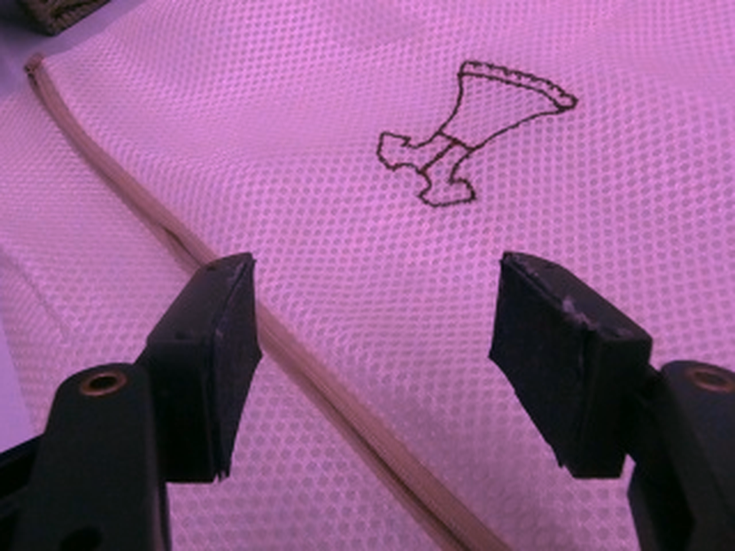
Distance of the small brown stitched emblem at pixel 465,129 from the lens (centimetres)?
approx. 20.2 cm
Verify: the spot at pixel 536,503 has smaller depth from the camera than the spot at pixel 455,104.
yes
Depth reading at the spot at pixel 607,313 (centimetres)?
approx. 7.9 cm
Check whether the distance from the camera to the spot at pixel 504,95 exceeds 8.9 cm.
yes
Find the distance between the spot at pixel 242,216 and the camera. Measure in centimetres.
approx. 19.4 cm
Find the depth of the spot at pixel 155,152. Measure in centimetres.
approx. 21.7 cm
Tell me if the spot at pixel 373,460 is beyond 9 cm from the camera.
yes
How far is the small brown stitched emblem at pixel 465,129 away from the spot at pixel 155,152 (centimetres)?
approx. 13.4 cm
